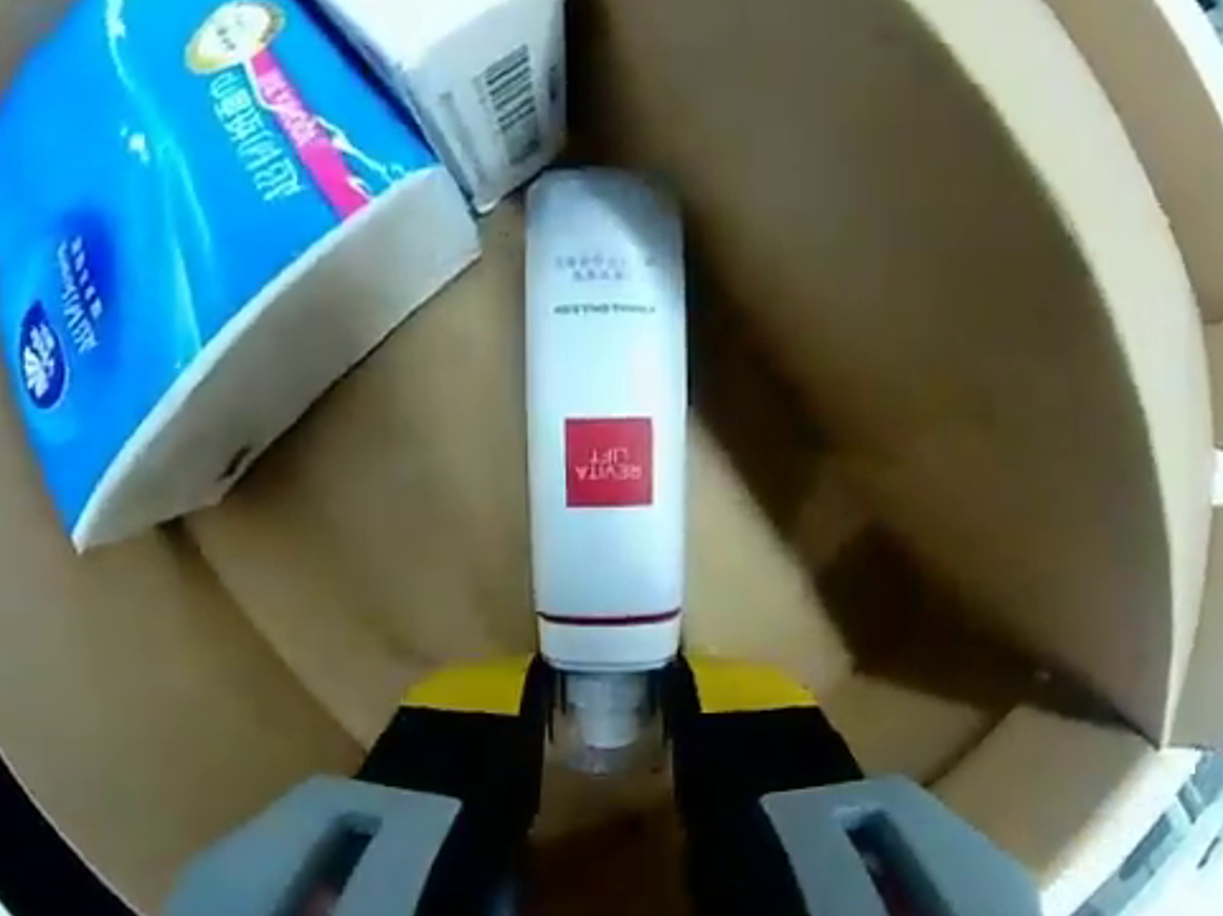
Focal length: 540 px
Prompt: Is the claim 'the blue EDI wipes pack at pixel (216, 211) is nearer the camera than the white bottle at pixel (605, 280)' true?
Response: yes

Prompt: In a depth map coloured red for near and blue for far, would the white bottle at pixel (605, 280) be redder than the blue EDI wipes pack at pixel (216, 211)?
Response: no

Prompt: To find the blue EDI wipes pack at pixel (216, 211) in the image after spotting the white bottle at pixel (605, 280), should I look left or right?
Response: left

